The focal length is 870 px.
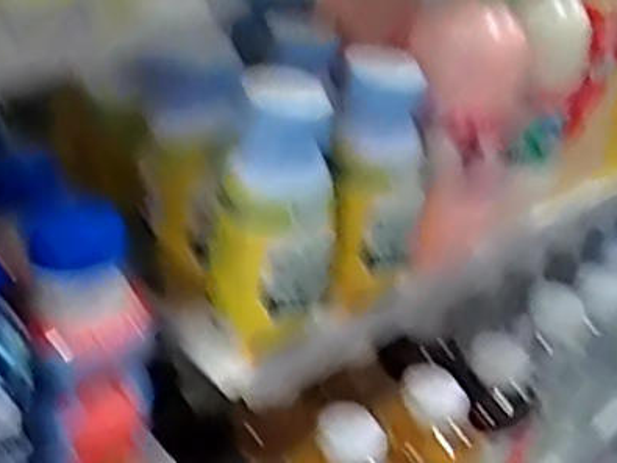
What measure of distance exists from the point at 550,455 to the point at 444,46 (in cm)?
44.8

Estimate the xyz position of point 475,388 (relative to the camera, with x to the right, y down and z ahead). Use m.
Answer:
(0.126, 0.119, 0.655)

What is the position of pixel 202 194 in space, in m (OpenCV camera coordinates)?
(-0.051, -0.017, 0.417)

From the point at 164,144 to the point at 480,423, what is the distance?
348mm

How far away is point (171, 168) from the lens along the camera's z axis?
1.379 ft

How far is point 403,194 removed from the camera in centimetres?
44.2

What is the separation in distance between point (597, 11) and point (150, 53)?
28.5 cm

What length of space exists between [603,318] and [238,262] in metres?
0.47

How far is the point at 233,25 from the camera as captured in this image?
1.441ft

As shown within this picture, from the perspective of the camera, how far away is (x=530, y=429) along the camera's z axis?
69.6cm

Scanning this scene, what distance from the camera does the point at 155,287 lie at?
0.46 m

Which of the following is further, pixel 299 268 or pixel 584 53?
pixel 584 53

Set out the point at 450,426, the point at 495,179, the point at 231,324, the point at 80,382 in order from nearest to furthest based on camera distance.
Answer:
the point at 80,382
the point at 231,324
the point at 495,179
the point at 450,426

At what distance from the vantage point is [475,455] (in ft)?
2.12

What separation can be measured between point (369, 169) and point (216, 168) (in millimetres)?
77

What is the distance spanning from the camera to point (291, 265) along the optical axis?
1.325ft

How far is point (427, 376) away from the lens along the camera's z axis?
0.60 meters

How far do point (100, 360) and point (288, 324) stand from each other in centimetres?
8.9

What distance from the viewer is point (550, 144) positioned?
0.53 meters

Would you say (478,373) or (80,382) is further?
(478,373)

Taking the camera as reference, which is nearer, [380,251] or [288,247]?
[288,247]

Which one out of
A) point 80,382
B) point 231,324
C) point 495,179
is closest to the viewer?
point 80,382

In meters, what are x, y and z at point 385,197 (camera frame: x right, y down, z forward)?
(0.038, -0.017, 0.436)
